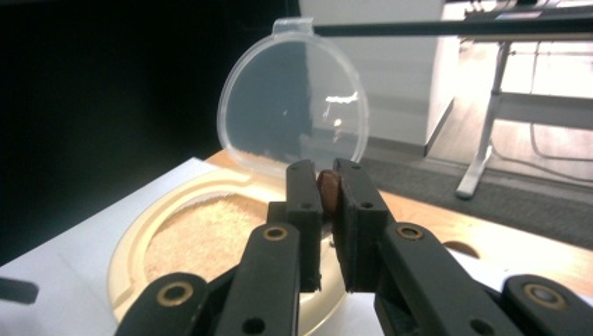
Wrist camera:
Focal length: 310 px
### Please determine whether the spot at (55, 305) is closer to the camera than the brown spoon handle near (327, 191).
no

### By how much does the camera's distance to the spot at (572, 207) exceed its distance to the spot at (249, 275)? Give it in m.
1.222 m

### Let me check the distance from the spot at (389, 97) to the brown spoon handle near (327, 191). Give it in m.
1.701 m

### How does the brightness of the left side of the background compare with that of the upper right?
The left side of the background is almost black, while the upper right is bright.

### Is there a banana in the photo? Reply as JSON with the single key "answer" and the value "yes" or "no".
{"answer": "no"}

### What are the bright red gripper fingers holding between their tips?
The gripper fingers are black, not bright red, and they are holding something brown between their tips.

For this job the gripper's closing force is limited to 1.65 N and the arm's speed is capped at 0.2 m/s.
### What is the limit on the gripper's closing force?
The gripper's closing force is limited to 1.65 N.

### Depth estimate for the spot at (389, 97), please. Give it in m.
1.672 m

